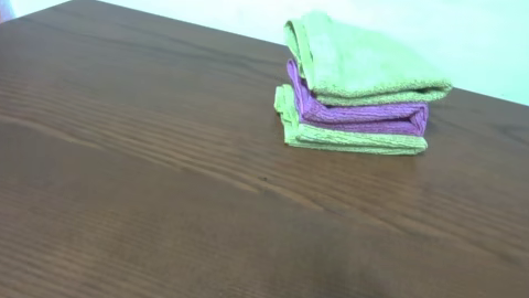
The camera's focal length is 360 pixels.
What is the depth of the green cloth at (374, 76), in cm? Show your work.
True span ≈ 16.3 cm
Endpoints: (288, 46), (438, 99)
Span in pixels = √((438 - 288)² + (99 - 46)²) = 159 px
Distance from the camera = focal length × true span / span in pixels = 360 × 16.3 / 159 = 36.9 cm
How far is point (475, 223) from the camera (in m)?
0.343
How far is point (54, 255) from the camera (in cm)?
25.4
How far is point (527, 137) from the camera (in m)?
0.484
